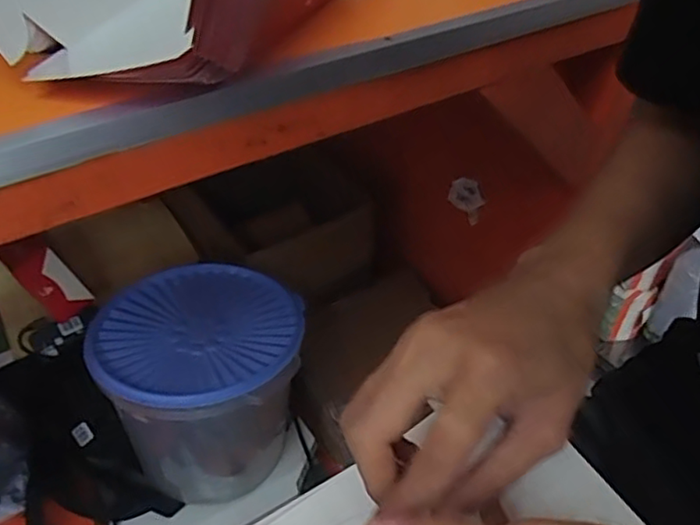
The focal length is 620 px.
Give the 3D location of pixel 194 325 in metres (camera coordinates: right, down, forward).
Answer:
(-0.185, 0.075, 0.738)

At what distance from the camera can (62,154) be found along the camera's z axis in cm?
32.2

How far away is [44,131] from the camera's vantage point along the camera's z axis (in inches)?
12.60

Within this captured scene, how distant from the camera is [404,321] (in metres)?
1.01

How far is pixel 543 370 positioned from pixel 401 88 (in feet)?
0.82

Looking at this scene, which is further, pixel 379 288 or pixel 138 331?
pixel 379 288

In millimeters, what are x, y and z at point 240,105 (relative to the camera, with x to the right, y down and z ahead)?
(-65, -93, 367)

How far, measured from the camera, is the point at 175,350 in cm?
70.4

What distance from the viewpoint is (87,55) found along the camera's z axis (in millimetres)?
639

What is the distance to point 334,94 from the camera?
0.40 meters

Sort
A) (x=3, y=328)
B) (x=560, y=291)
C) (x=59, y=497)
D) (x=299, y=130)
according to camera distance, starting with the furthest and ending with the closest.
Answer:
(x=3, y=328)
(x=59, y=497)
(x=299, y=130)
(x=560, y=291)

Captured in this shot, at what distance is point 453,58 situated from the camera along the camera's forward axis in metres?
0.44

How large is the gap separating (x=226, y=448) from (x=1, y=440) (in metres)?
0.31

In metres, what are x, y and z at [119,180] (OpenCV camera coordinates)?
(-0.129, -0.046, 0.347)

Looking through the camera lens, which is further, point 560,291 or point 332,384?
point 332,384

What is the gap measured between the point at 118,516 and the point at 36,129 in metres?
0.62

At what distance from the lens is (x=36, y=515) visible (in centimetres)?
80.4

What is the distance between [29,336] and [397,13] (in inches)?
27.17

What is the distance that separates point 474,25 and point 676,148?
0.16 m

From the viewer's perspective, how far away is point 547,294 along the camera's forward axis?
0.908 feet

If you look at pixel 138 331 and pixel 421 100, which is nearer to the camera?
pixel 421 100

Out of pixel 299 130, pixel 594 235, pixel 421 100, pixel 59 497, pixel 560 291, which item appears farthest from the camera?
pixel 59 497

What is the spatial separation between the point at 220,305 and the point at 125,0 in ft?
1.16
